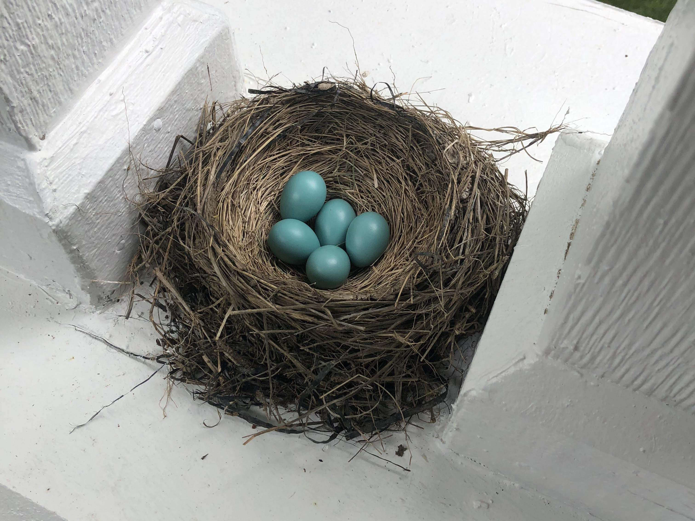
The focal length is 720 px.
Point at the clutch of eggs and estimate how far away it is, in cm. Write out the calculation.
Pixel: (326, 233)
Opposite edges: (280, 203), (372, 263)
Apparent size = sqrt((372 - 280)**2 + (263 - 203)**2) = 110 px
Real size ~ 5.4 cm
Distance = focal length * real size / apparent size = 720 * 5.4 / 110 = 35.3 cm
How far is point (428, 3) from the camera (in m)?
0.407
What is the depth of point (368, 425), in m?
0.298
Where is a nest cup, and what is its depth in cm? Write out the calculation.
Pixel: (274, 300)
Opposite edges: (160, 333), (539, 139)
Apparent size = sqrt((539 - 160)**2 + (333 - 139)**2) = 426 px
Real size ~ 18.5 cm
Distance = focal length * real size / apparent size = 720 * 18.5 / 426 = 31.3 cm
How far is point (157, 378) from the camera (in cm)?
30.9
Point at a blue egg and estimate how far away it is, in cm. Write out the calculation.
Pixel: (367, 238)
Opposite edges: (357, 267), (375, 212)
Apparent size = sqrt((375 - 357)**2 + (267 - 212)**2) = 58 px
Real size ~ 2.8 cm
Distance = focal length * real size / apparent size = 720 * 2.8 / 58 = 34.8 cm
